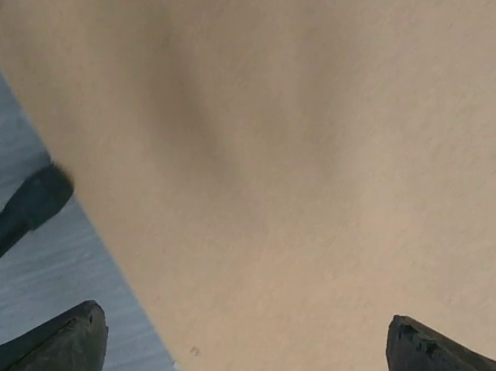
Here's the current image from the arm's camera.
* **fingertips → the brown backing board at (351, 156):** 4.0 in
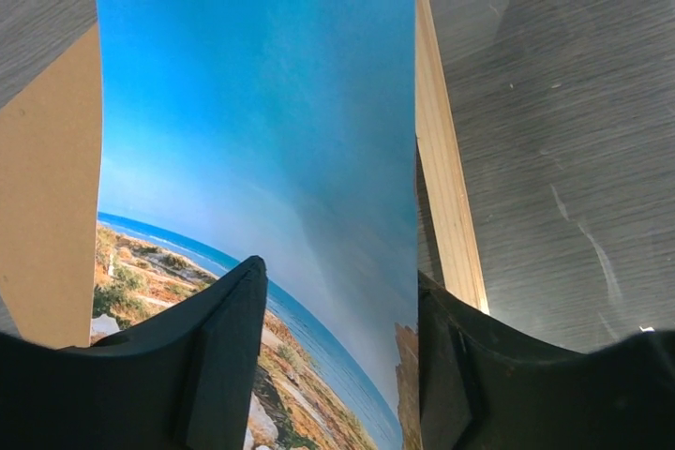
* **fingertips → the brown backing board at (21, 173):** 12.3 in
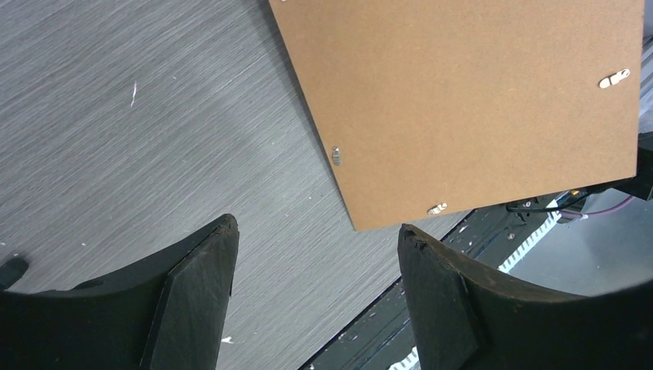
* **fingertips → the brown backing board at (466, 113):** 9.8 in
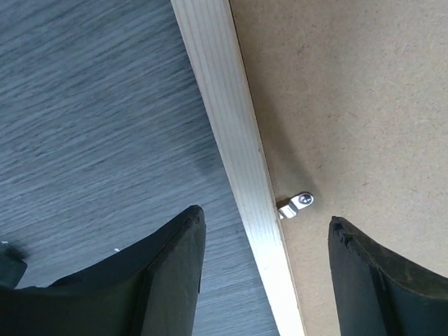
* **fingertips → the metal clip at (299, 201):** 0.8 in
